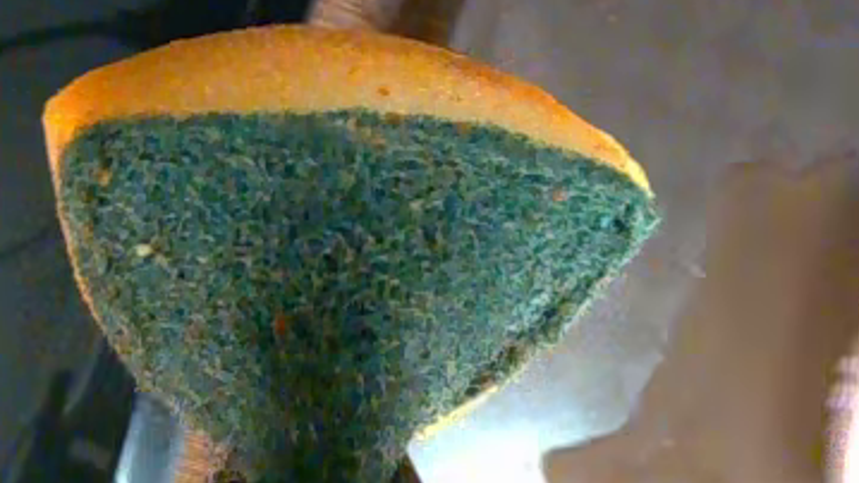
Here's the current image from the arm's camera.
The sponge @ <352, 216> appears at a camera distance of 7 centimeters.
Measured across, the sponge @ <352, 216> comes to 5 centimeters.
